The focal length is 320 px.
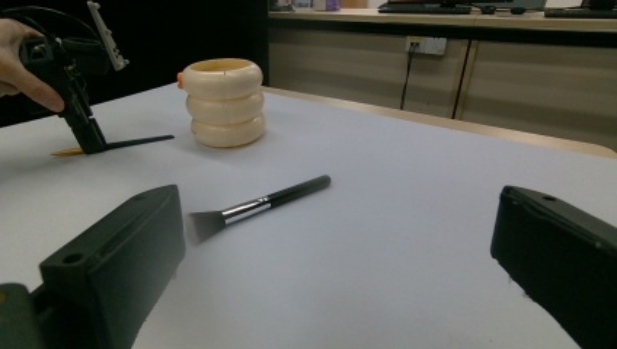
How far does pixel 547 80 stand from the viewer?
4.041ft

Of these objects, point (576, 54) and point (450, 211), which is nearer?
point (450, 211)

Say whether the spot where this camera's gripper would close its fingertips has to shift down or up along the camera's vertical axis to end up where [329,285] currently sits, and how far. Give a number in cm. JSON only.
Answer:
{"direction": "down", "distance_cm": 7.3}

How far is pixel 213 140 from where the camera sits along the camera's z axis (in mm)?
406

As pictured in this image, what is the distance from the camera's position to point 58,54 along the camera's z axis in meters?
0.342

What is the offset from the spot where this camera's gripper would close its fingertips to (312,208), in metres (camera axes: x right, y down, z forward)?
(-0.005, 0.027, 0.189)

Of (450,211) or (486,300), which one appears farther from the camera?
(450,211)

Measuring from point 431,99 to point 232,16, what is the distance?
0.962 meters

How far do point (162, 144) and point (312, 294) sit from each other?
32.0 centimetres

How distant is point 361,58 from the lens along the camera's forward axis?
1.552m

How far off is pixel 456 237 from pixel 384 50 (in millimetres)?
1392

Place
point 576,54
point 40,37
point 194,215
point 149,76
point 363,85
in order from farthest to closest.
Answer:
point 363,85 → point 576,54 → point 149,76 → point 40,37 → point 194,215

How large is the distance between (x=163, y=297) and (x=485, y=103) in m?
1.508

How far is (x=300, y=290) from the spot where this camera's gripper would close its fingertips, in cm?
13.2

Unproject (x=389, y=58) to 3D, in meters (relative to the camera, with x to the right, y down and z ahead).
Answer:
(0.383, -0.540, 1.486)

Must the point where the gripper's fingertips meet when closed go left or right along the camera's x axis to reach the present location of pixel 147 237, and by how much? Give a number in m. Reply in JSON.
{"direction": "left", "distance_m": 0.044}

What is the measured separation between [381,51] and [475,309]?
146.3 cm

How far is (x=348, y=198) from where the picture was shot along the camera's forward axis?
1.030ft

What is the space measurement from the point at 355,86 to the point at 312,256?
1494mm

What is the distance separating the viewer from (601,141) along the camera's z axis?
4.044ft

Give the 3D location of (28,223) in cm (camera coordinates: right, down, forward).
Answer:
(-25.7, 4.6, 28.8)

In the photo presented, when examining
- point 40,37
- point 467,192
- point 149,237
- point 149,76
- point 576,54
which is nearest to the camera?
point 149,237

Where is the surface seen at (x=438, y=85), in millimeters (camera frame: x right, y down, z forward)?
(596, -402, 1434)

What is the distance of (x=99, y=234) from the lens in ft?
0.201

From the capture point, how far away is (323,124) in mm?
484

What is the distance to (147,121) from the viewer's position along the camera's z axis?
0.510 meters

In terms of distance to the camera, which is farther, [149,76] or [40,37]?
[149,76]
